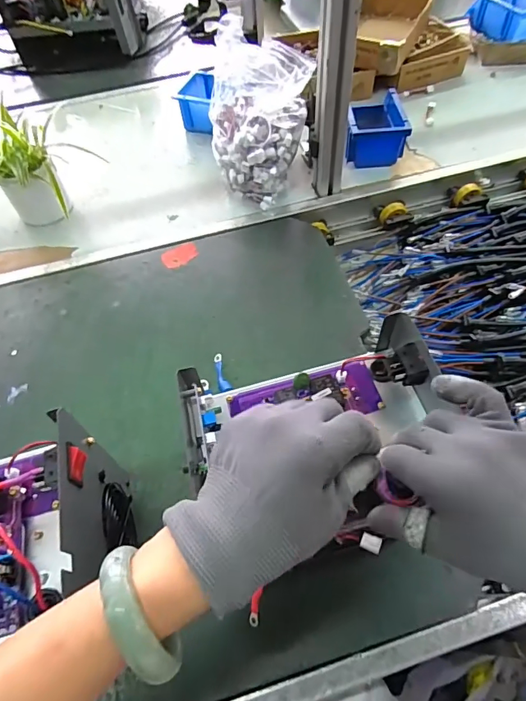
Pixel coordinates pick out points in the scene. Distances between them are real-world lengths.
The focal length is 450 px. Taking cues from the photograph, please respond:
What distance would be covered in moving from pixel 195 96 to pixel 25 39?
478mm

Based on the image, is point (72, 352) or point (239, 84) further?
point (239, 84)

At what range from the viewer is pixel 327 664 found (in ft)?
1.369

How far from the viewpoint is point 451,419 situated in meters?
0.309

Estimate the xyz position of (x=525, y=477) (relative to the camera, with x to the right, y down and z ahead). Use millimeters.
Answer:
(163, 79, 277)

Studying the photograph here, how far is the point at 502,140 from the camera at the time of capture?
33.25 inches

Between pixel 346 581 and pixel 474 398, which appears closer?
pixel 474 398

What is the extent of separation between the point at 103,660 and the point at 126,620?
0.069 ft

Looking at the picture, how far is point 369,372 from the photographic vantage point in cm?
42.4

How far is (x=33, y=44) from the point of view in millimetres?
1029

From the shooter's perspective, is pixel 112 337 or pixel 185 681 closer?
pixel 185 681

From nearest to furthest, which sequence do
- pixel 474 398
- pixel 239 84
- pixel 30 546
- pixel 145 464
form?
1. pixel 474 398
2. pixel 30 546
3. pixel 145 464
4. pixel 239 84

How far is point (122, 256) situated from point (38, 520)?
452 mm

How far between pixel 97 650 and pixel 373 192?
0.756 metres

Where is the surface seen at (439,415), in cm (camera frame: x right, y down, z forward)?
(12.6, 4.6, 31.7)

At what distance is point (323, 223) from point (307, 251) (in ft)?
0.308

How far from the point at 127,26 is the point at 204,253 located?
687mm

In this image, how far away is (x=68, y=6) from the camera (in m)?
1.009

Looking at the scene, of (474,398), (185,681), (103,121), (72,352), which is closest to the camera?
(474,398)

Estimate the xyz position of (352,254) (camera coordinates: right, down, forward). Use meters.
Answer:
(0.155, -0.165, 0.768)

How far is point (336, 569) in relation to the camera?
45.0cm

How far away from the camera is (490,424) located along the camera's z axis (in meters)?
0.302

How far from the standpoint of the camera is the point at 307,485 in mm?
241
